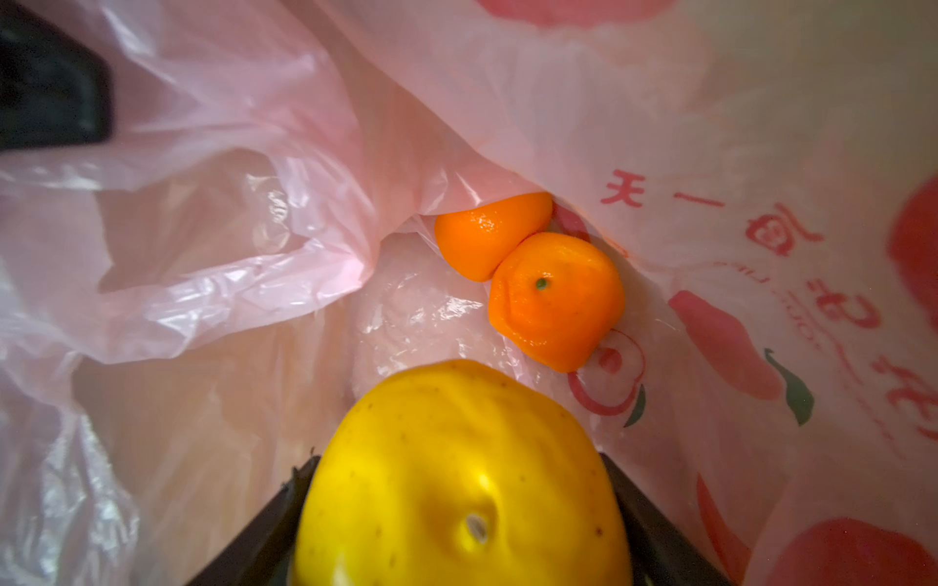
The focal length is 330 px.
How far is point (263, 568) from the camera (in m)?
0.07
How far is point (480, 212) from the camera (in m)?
0.19
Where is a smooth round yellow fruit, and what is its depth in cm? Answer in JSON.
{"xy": [460, 491], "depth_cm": 7.0}
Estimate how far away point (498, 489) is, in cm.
7.0
